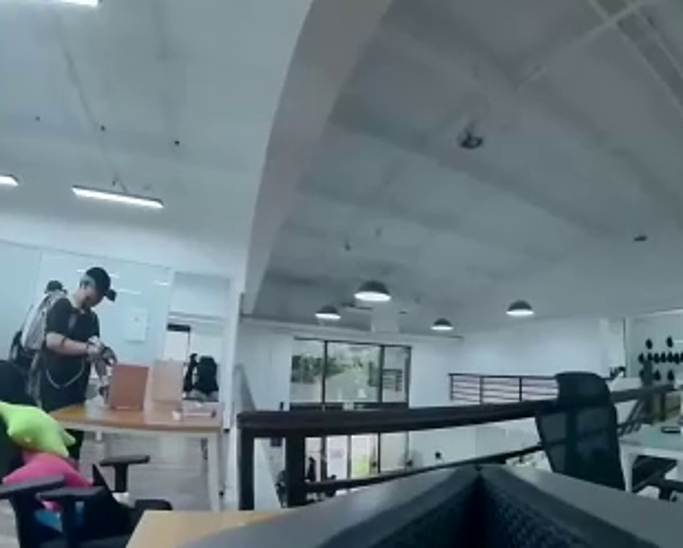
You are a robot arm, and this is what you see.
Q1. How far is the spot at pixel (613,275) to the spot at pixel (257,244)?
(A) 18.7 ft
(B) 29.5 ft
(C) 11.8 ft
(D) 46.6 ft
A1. A

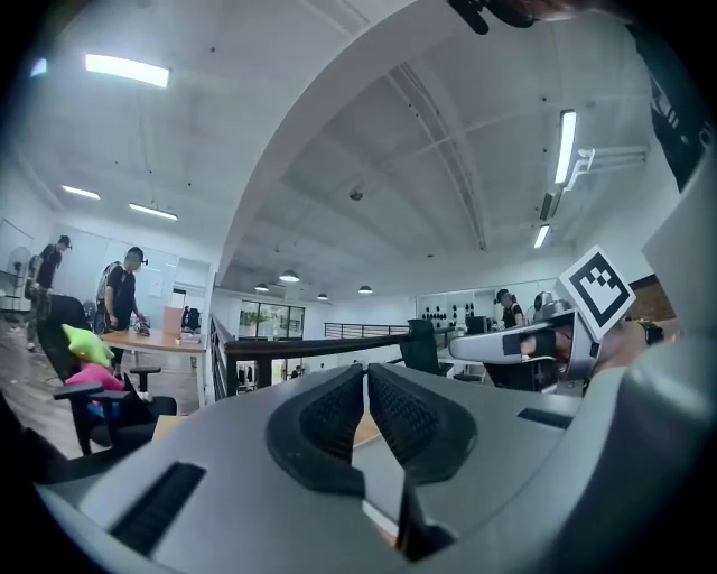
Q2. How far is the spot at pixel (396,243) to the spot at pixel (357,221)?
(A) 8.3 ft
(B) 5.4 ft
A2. B

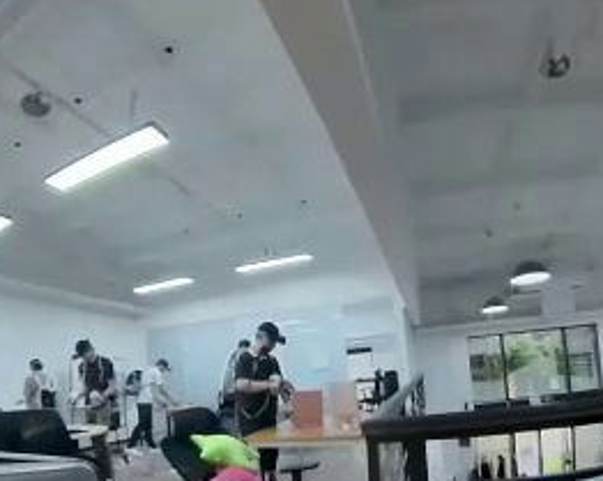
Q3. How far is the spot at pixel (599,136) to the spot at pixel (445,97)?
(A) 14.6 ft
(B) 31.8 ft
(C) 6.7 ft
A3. C

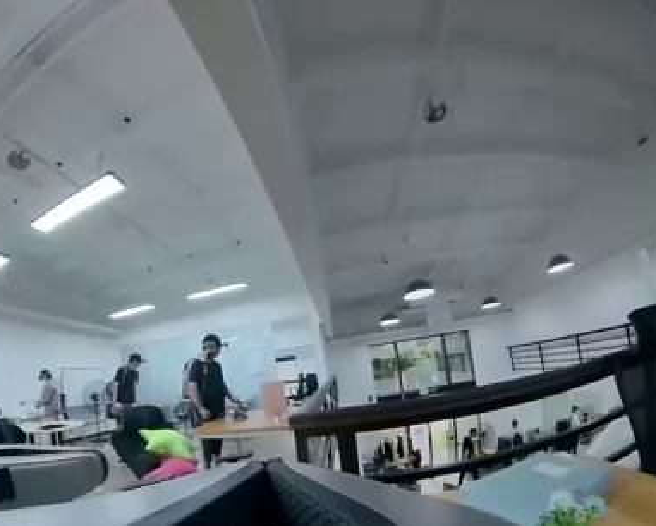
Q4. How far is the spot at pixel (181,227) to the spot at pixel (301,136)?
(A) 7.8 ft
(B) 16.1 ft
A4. A

